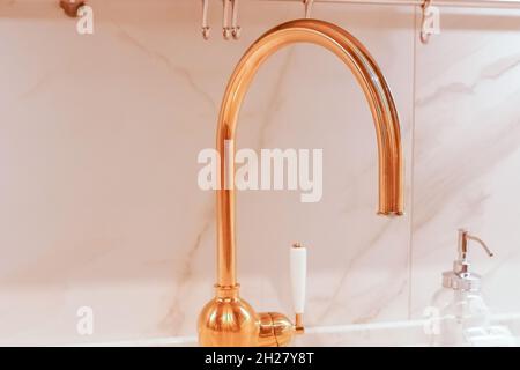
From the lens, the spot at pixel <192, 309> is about 1180 mm away.
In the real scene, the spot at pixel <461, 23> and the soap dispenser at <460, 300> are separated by 351 mm, point to point.
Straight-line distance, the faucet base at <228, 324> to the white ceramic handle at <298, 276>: 95 mm.
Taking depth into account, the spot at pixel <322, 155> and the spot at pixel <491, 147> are 228 mm apart.
